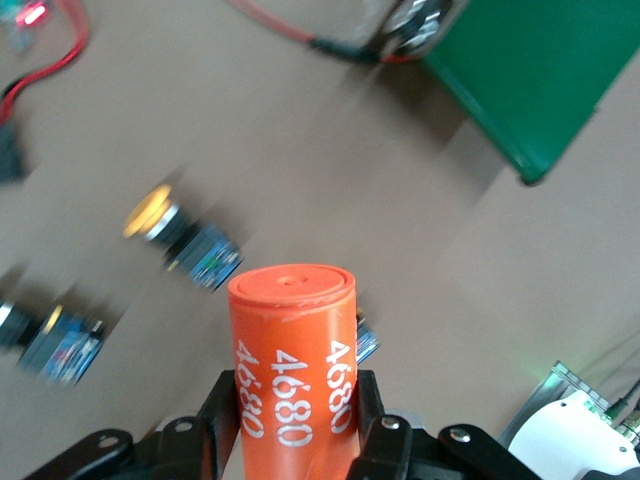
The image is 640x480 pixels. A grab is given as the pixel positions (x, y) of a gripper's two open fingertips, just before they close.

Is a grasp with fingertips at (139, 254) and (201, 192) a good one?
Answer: Yes

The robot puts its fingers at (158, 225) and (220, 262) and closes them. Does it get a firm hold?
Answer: No

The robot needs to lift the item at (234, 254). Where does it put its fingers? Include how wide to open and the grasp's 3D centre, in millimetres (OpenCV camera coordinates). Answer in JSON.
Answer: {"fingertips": [[141, 278], [226, 199]], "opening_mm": 87, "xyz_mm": [-105, -4, 293]}

